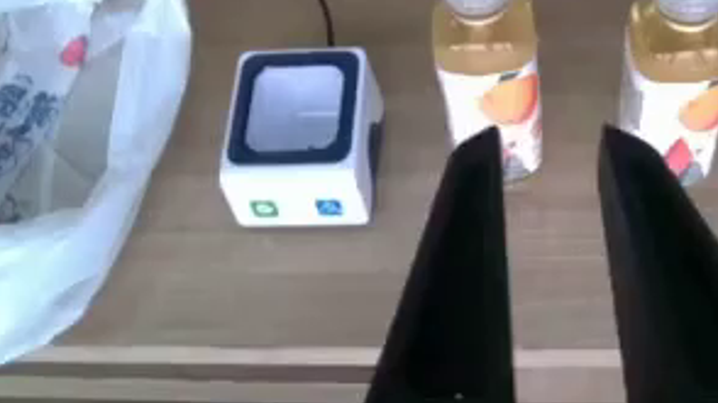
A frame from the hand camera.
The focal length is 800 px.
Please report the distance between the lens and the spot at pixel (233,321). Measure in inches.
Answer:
21.3 inches
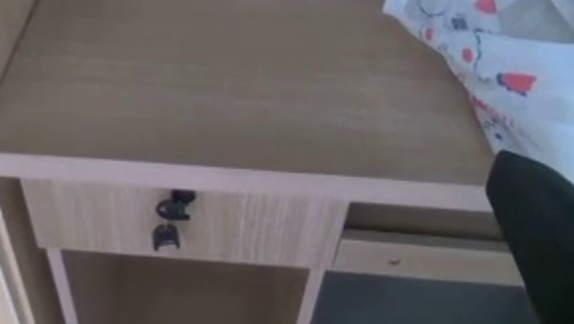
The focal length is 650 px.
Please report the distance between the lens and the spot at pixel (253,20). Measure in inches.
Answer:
25.5 inches
